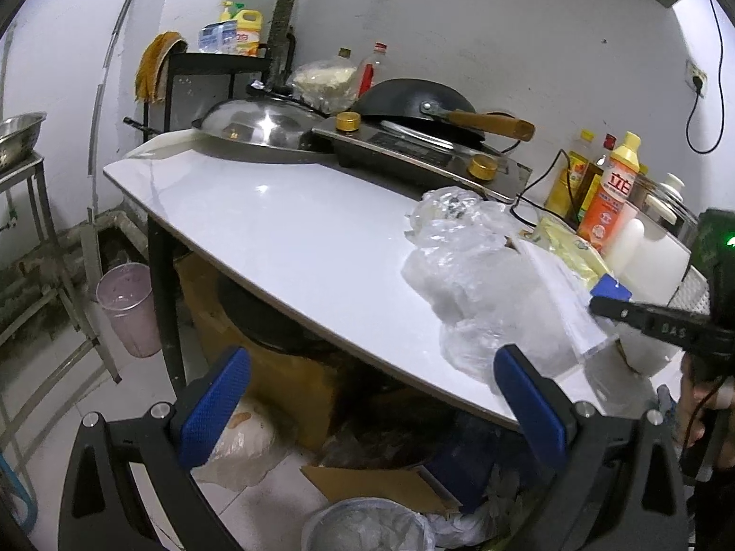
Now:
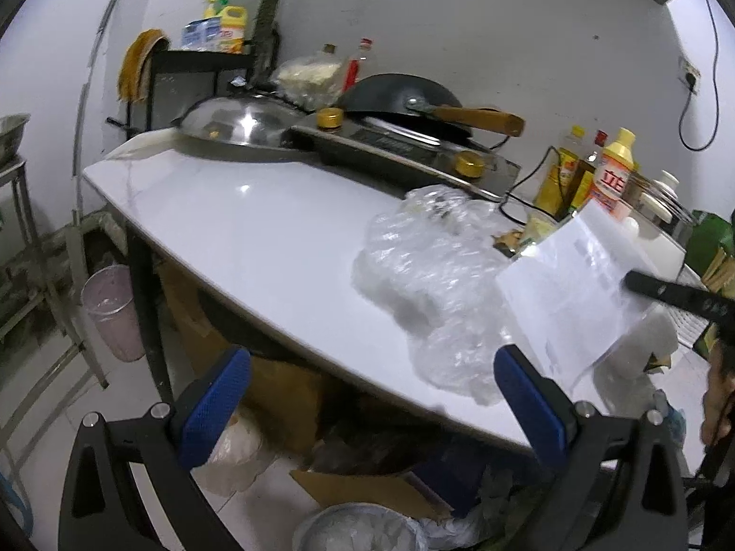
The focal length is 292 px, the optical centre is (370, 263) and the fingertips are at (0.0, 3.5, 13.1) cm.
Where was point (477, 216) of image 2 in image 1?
[489, 217]
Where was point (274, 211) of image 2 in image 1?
[297, 210]
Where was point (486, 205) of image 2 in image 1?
[498, 206]
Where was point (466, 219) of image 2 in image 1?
[479, 219]
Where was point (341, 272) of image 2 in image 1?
[364, 269]
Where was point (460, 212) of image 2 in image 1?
[473, 213]
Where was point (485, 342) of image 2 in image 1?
[502, 333]
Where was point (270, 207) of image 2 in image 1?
[291, 207]
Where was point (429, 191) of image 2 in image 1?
[444, 193]
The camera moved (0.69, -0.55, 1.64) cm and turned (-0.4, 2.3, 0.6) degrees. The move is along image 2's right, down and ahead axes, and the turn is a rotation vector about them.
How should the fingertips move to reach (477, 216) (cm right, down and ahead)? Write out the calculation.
Match in image 1: (489, 217)
Lens distortion: small
Without the rotation = (489, 217) rotated by (0.4, -2.3, -0.6) degrees = (475, 214)
Parallax in x = 475 - 477 = -2 px, too small to triangulate
Depth by eye: about 29.1 cm
Right of the camera: about 11.2 cm
Down from the camera: about -4.9 cm
Offset = (right, down, depth) - fingertips = (11.2, -4.9, 29.1) - (0.0, 3.5, 13.1) = (11.2, -8.4, 16.0) cm
Between the fingers? no
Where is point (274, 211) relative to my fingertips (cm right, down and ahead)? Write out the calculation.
Match in image 1: (297, 210)
Lens distortion: too large to triangulate
Depth by eye: about 29.7 cm
Right of the camera: about -10.3 cm
Down from the camera: about -5.6 cm
Offset = (right, down, depth) - fingertips = (-10.3, -5.6, 29.7) - (0.0, 3.5, 13.1) = (-10.3, -9.1, 16.6) cm
Between the fingers? no
